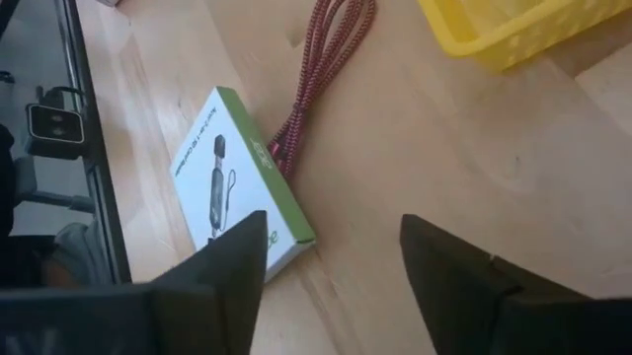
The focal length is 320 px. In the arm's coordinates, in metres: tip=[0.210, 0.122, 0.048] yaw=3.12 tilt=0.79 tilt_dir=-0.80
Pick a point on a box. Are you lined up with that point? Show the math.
Box: pixel (229, 181)
Spot straight below the gripper: (407, 231)
Gap right in the image ≈ -0.096 m
Gap up in the image ≈ 0.029 m
Image right, in the arm's axes = (cos(yaw), sin(yaw)) = (cos(3.12), sin(3.12)) = (-1.000, 0.022)
Image up, in the arm's axes = (-sin(yaw), cos(yaw)) = (-0.022, -1.000)
Move = gap right × image right + gap up × image up = -0.096 × (-1.000, 0.022) + 0.029 × (-0.022, -1.000) = (0.095, -0.031) m
New position = tip + move = (0.210, 0.122) + (0.095, -0.031) = (0.305, 0.091) m
Length of the move = √(0.095² + (-0.031)²) = 0.100 m
Lined up (within 0.02 m)? 0.100 ≥ 0.02, so no
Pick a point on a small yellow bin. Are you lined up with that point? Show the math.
Small yellow bin: pixel (497, 31)
Spot straight below the gripper: (407, 231)
Gap right in the image ≈ 0.050 m
Gap up in the image ≈ 0.059 m
Image right, in the arm's axes = (cos(yaw), sin(yaw)) = (cos(3.12), sin(3.12)) = (-1.000, 0.022)
Image up, in the arm's axes = (-sin(yaw), cos(yaw)) = (-0.022, -1.000)
Move = gap right × image right + gap up × image up = 0.050 × (-1.000, 0.022) + 0.059 × (-0.022, -1.000) = (-0.051, -0.058) m
New position = tip + move = (0.210, 0.122) + (-0.051, -0.058) = (0.159, 0.064) m
Length of the move = √((-0.051)² + (-0.058)²) = 0.077 m
Lined up (within 0.02 m)? 0.077 ≥ 0.02, so no
